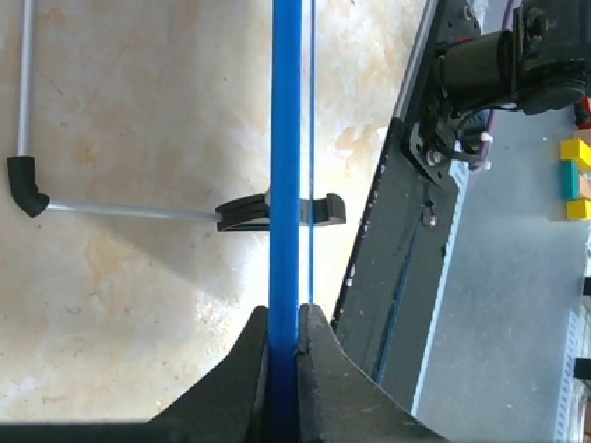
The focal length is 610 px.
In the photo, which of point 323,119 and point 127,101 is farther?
point 323,119

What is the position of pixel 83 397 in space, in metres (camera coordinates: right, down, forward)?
(-0.096, 0.080, 0.269)

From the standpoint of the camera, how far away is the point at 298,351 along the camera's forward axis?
11.0cm

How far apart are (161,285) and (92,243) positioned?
44 millimetres

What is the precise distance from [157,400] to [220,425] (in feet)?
0.787

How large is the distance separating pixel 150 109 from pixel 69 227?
3.01 inches

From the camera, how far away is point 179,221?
1.043 ft

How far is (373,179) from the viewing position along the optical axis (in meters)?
0.470

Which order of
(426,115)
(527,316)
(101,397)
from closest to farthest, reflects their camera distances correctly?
(101,397) < (426,115) < (527,316)

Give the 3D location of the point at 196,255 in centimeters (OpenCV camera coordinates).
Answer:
(-5.4, 1.8, 32.6)

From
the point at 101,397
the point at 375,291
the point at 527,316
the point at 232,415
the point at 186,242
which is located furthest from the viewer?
the point at 527,316

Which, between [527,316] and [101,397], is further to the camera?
[527,316]

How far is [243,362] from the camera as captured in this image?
0.339 feet

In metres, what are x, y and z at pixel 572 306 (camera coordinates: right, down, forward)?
(0.378, 0.117, 0.826)

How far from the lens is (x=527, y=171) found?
0.726m

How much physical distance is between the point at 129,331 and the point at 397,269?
0.820 feet

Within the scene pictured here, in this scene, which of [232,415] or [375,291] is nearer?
[232,415]

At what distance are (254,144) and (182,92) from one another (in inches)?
2.35

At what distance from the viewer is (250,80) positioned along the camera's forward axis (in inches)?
14.49

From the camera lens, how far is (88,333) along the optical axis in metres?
0.273

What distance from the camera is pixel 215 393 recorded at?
0.089 m

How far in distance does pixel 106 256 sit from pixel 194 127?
8.9 cm

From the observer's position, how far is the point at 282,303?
0.390ft
